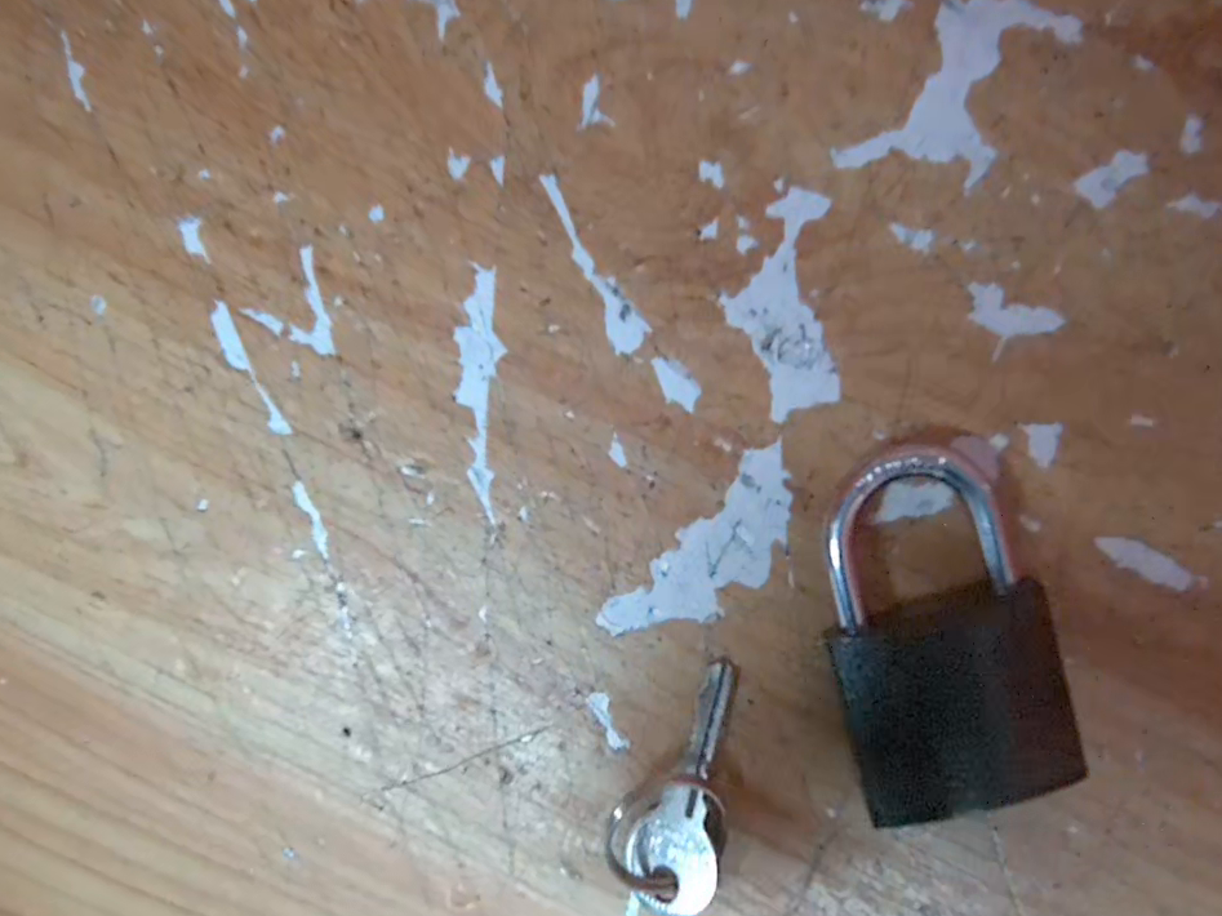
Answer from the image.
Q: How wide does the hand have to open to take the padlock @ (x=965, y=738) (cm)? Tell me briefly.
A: A gripper closing on the padlock @ (x=965, y=738) needs an opening of about 3.1 cm.
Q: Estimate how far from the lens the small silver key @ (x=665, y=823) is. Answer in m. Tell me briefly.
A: The distance from the camera to the small silver key @ (x=665, y=823) is 0.143 m.
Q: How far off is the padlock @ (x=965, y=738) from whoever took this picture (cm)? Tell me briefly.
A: From the viewpoint of this photo, the padlock @ (x=965, y=738) is 12.4 cm away.
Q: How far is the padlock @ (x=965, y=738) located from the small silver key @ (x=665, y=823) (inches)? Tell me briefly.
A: As the crow flies, the padlock @ (x=965, y=738) to the small silver key @ (x=665, y=823) is 1.9 in.
